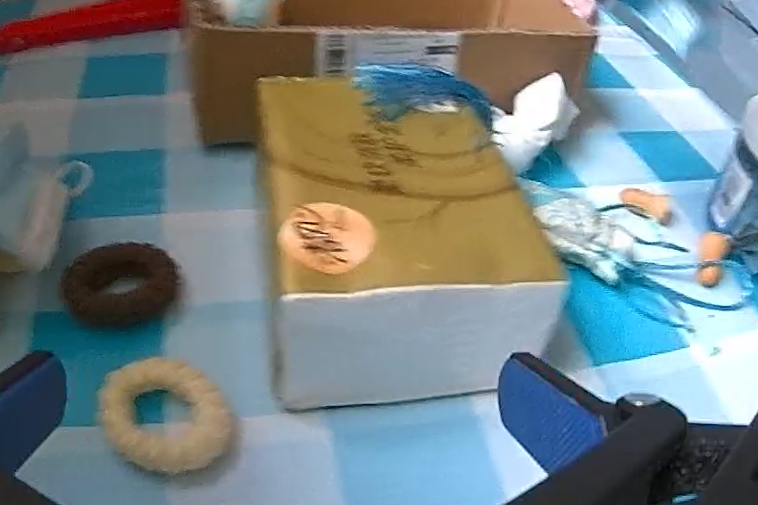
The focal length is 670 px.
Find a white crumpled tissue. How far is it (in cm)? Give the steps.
Pixel: (537, 119)
Edge pixels: (513, 95), (554, 143)
Apparent span = sqrt((554 - 513)**2 + (143 - 95)**2) = 63 px
Actual span ~ 3.3 cm
Depth = focal length * actual span / apparent span = 670 * 3.3 / 63 = 35.1 cm
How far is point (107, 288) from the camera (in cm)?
26.6
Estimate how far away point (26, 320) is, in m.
0.25
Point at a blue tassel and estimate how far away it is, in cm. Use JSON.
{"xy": [415, 93], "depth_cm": 27.6}
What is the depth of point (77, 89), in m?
0.40
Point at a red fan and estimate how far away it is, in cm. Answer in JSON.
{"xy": [89, 20], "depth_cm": 44.8}
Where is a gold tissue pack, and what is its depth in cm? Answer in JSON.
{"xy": [398, 226], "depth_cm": 21.4}
